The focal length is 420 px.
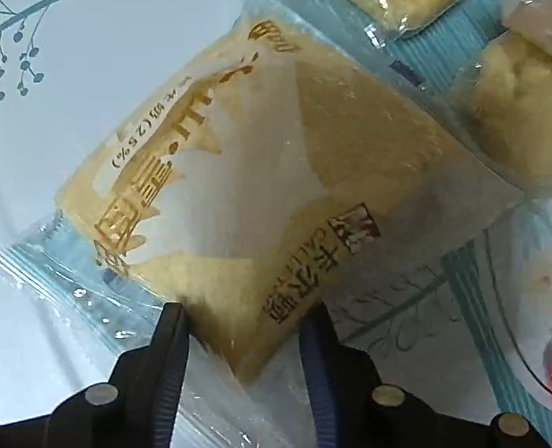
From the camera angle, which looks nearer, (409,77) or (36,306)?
(36,306)

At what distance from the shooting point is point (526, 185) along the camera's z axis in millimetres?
145

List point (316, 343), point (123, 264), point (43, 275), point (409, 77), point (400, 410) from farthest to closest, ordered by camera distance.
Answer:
point (409, 77), point (43, 275), point (123, 264), point (316, 343), point (400, 410)

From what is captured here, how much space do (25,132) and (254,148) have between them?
0.104 m

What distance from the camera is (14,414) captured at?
133mm

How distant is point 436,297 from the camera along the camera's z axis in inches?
6.28

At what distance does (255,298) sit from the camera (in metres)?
0.112

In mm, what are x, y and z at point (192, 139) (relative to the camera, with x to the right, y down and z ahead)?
(-24, -25, 120)

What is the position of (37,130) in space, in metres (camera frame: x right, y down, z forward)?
(-0.097, -0.038, 0.151)

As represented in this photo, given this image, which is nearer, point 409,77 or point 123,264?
point 123,264

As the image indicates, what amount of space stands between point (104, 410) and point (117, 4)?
0.168 meters

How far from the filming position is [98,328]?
0.470 ft

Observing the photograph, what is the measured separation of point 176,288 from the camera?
0.117 metres

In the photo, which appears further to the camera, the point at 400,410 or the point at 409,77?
the point at 409,77

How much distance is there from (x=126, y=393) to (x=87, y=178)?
7.8 centimetres

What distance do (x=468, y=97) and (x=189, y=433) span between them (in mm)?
168

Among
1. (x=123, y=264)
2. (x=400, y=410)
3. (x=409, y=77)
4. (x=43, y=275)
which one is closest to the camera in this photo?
(x=400, y=410)

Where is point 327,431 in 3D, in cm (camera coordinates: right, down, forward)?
(1.1, 4.3, 7.9)

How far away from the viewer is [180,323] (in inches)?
4.27

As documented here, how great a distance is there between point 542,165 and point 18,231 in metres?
0.208

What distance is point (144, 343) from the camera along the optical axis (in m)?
0.144

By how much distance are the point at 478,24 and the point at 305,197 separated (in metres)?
0.153

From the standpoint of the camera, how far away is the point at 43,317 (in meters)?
0.141
